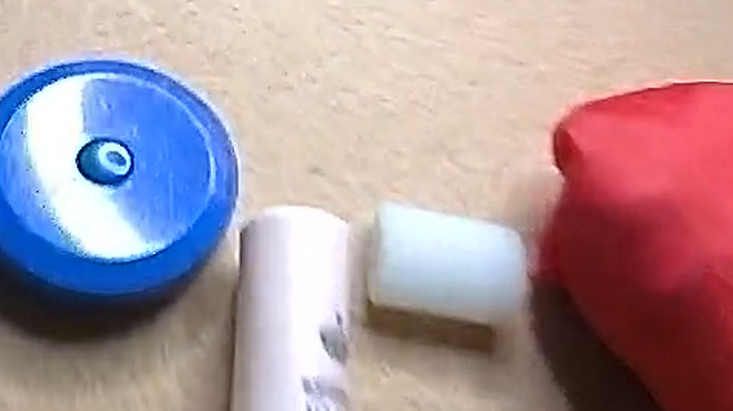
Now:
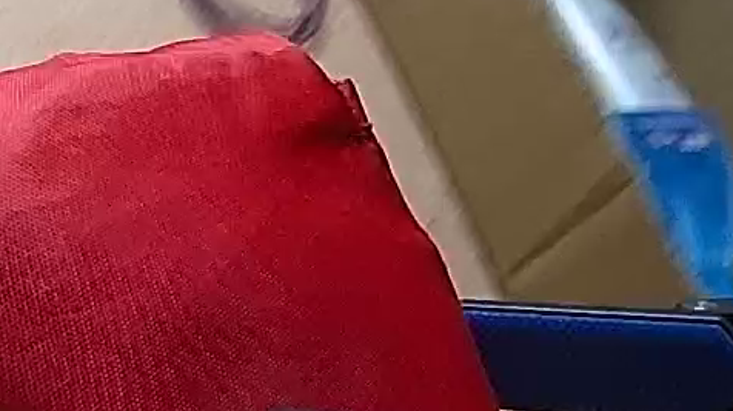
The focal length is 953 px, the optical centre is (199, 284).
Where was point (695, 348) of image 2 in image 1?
moved
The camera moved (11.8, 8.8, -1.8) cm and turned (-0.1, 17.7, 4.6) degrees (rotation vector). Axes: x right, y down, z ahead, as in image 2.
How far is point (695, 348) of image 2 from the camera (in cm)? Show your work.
Match in image 1: it moved, so can't triangulate
Depth ≈ 13.5 cm
